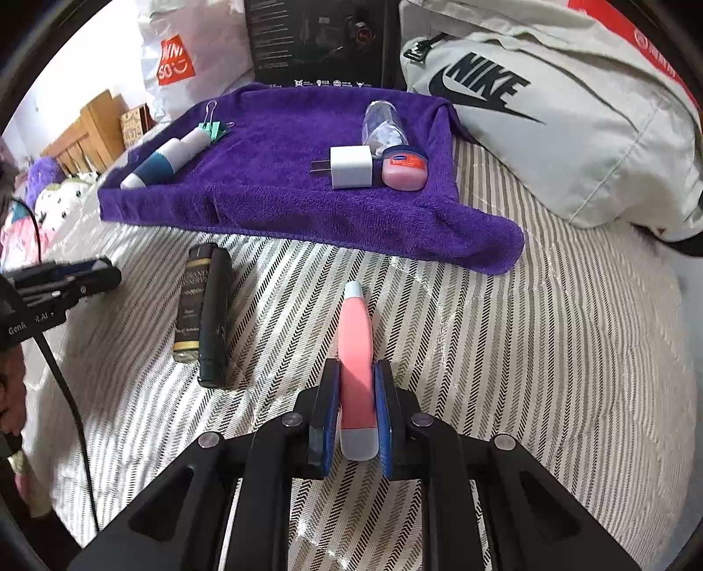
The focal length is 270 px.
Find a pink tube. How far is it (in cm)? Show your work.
Pixel: (357, 352)
Endpoints: (340, 371), (373, 370)
Apparent span = sqrt((373 - 340)^2 + (371 - 370)^2) = 33 px
True span: about 1.5 cm
Distance = focal length * true span / apparent span = 270 * 1.5 / 33 = 12.3 cm
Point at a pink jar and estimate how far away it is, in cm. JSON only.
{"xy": [404, 169], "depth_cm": 16.9}
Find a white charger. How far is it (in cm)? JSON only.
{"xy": [352, 167], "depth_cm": 16.6}
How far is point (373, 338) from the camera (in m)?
0.13
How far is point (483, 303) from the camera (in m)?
0.14
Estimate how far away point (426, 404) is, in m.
0.12
